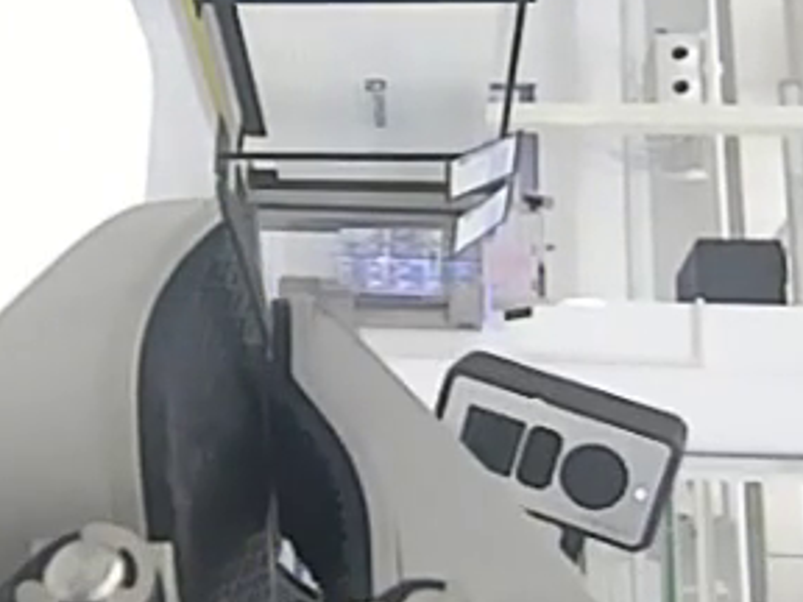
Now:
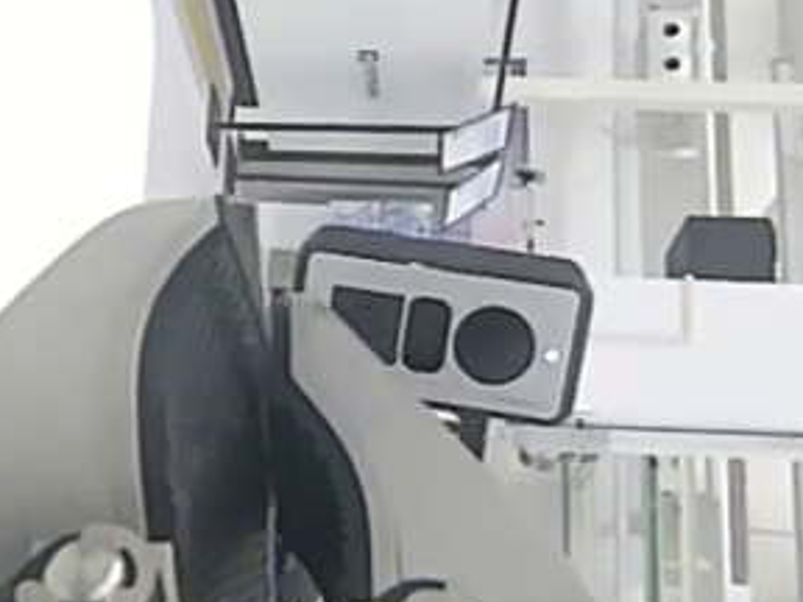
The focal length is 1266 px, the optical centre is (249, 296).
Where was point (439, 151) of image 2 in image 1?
[447, 179]
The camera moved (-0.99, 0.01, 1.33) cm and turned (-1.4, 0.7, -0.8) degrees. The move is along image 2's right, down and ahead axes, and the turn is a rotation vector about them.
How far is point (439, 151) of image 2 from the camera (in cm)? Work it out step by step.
Match in image 1: (447, 179)
Lens distortion: small
With the camera's turn undone = (447, 179) rotated by (1.4, -0.7, 0.8) degrees = (433, 151)
Disparity in x = 433 - 439 = -6 px, too small to triangulate
Estimated depth ~ 439.1 cm
